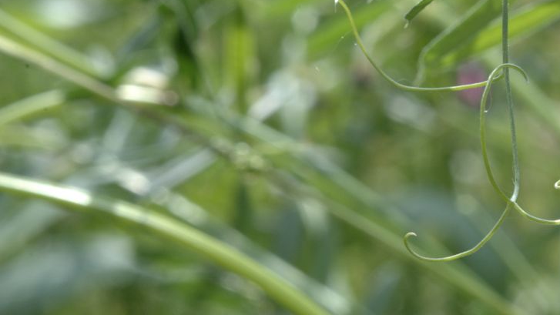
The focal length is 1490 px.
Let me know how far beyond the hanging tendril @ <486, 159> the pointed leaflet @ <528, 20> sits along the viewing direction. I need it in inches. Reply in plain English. From the camera, the pointed leaflet @ <528, 20> is more distant than the hanging tendril @ <486, 159> by 1.9 in.
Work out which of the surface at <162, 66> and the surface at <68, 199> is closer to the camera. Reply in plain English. Depth-wise, of the surface at <162, 66> and the surface at <68, 199>, the nearer is the surface at <68, 199>.
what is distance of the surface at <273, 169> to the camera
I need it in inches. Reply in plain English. As far as I can tell, the surface at <273, 169> is 9.5 in from the camera.
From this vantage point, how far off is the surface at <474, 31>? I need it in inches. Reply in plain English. The depth of the surface at <474, 31> is 7.2 in.
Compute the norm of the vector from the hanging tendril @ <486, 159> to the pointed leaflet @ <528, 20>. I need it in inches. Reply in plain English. The straight-line distance between the hanging tendril @ <486, 159> and the pointed leaflet @ <528, 20> is 2.0 in.
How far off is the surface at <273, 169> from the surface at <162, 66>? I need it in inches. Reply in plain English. As the crow flies, the surface at <162, 66> to the surface at <273, 169> is 1.0 in.
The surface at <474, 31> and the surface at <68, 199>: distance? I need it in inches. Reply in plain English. The surface at <474, 31> and the surface at <68, 199> sit about 2.2 in from each other.
